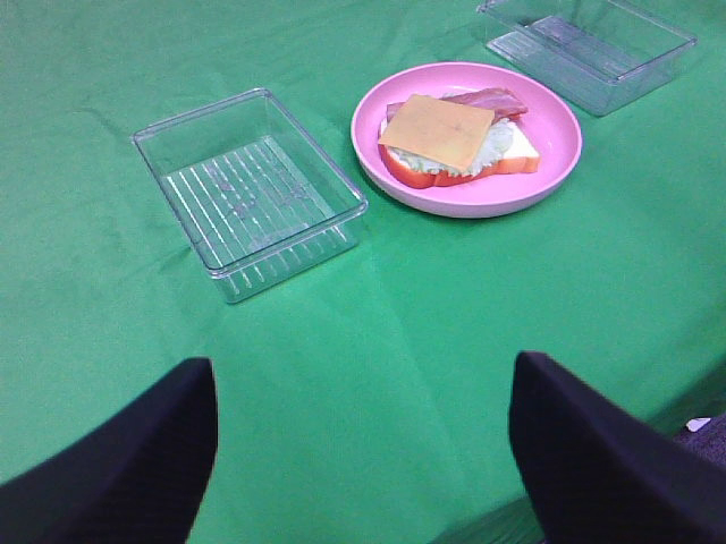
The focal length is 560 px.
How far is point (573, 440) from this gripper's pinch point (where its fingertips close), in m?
0.045

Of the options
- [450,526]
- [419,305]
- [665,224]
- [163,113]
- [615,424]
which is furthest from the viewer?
[163,113]

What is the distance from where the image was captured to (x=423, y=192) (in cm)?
50.5

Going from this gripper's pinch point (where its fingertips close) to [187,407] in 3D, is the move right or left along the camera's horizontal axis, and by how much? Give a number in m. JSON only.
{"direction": "left", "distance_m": 0.031}

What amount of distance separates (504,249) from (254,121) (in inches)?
10.65

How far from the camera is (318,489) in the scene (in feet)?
1.135

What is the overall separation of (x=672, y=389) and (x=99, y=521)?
407 millimetres

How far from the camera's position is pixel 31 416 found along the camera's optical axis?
0.379 meters

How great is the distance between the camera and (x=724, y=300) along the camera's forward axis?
431 mm

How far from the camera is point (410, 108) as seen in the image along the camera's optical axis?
0.537 m

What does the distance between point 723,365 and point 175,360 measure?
0.397m

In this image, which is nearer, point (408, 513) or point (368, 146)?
point (408, 513)

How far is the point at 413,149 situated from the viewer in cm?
50.2

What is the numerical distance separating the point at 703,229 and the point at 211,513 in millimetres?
440

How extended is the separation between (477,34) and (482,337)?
43.2 centimetres

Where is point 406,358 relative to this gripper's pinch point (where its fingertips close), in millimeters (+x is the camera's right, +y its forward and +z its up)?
(33, 282, -48)

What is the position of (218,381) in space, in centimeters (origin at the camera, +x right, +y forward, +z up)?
(-10.0, 39.4, -9.4)

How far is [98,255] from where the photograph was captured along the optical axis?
0.471m

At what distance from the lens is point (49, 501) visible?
2.68 inches

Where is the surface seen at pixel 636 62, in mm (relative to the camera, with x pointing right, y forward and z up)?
(310, 635, 207)

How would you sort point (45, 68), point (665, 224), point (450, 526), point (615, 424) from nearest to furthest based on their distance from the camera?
point (615, 424)
point (450, 526)
point (665, 224)
point (45, 68)

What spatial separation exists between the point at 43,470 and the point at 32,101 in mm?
656

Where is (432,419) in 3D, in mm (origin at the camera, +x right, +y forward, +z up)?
(48, 373, -115)

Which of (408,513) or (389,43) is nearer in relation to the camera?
(408,513)

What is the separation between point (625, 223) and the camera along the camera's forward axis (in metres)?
0.484

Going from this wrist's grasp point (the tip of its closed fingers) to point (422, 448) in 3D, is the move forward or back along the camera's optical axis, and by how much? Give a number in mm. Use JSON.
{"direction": "forward", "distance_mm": 240}

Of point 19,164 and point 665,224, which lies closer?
point 665,224
